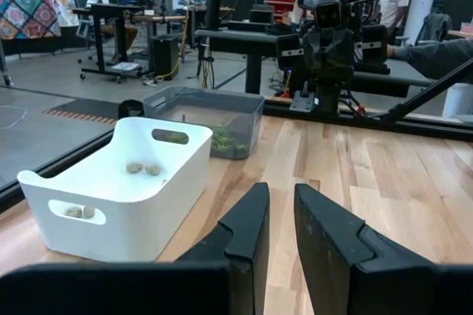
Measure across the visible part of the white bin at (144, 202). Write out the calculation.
Actual size ≈ 18.5 cm
Edges: (17, 178), (197, 197)
Apparent size = √((197 − 17)² + (197 − 178)²) = 181 px
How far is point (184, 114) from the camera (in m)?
0.669
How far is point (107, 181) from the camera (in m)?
0.421
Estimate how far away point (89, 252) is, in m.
0.301
